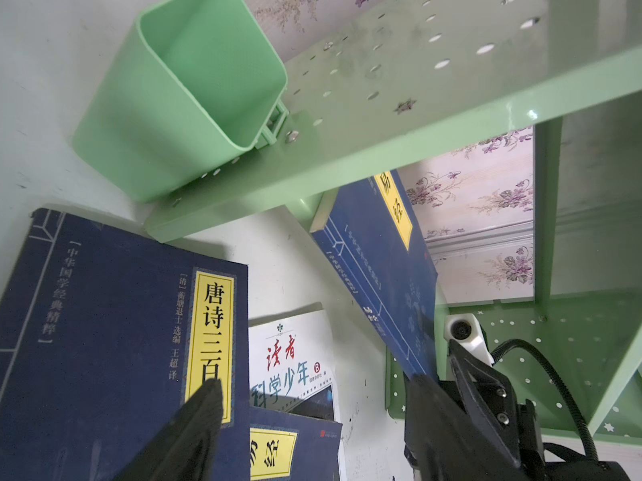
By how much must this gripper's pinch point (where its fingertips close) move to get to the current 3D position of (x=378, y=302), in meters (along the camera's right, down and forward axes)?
(0.040, -0.012, 0.086)

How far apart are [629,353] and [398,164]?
221mm

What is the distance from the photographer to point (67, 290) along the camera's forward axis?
0.431ft

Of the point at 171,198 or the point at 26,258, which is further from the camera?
the point at 171,198

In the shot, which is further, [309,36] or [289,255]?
[309,36]

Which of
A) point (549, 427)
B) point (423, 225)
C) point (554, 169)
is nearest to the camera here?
point (554, 169)

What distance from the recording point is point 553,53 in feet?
0.286

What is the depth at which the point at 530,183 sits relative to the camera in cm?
58.7

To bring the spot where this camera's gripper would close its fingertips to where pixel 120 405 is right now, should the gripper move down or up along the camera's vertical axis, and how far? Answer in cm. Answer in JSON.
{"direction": "down", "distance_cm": 2.7}

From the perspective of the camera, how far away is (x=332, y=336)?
14.90 inches

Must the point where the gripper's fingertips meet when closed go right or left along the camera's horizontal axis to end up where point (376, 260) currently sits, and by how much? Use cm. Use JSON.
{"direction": "right", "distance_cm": 4.0}

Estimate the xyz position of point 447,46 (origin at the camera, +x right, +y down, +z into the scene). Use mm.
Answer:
(58, -84, 124)

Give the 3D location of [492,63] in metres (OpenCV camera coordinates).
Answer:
(0.063, -0.061, 0.100)

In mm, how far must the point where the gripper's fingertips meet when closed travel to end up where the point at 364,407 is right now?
386

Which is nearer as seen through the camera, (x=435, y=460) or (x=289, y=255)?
(x=435, y=460)

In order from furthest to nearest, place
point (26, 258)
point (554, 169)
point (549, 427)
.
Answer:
point (549, 427), point (554, 169), point (26, 258)

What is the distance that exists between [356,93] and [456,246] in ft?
2.362

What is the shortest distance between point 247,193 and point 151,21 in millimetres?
78

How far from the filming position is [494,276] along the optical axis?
2.311 feet

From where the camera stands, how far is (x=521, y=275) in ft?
2.221

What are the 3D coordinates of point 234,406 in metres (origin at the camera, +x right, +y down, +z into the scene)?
(-0.058, 0.103, 0.180)

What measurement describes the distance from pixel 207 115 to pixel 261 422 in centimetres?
21.5

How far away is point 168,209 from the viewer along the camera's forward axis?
0.568 feet

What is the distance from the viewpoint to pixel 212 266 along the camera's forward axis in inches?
8.00

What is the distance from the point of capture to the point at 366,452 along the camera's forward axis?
40.3cm

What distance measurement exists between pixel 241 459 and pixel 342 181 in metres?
0.173

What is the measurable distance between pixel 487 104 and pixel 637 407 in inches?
20.27
